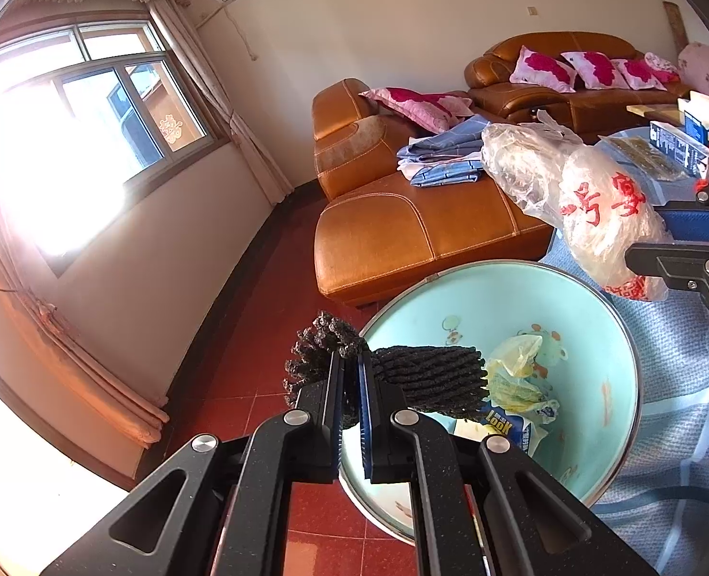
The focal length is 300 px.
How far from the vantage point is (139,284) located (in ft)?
3.771

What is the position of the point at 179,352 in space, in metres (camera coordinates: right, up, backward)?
(-0.887, -0.329, -1.291)

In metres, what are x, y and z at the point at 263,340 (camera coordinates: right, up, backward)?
(-0.436, -0.251, -1.361)

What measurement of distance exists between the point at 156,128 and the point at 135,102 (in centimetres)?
26.9

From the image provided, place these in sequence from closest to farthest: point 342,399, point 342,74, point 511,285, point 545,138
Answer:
point 342,399 < point 545,138 < point 511,285 < point 342,74

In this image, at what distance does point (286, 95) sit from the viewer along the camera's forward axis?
2140 mm

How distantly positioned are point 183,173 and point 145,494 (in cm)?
200.8

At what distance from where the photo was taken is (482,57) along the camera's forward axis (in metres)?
1.666

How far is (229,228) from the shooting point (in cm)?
193.8

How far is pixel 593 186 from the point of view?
89 mm

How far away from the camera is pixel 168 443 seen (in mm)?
1003

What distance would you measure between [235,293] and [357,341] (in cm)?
187.1

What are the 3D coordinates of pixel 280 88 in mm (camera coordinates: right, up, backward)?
(-636, 1744, -2098)

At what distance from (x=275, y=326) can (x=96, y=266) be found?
928mm

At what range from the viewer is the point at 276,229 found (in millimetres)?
2393

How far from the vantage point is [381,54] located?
1881 millimetres

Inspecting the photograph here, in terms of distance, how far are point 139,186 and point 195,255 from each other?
54.9 cm

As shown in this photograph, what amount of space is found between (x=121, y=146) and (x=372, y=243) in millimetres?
1672

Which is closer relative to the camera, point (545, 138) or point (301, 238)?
point (545, 138)

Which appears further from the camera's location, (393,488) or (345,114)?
(345,114)

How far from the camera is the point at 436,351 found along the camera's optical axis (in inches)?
6.39

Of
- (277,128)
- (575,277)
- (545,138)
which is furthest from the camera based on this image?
(277,128)

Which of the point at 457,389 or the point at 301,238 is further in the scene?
the point at 301,238
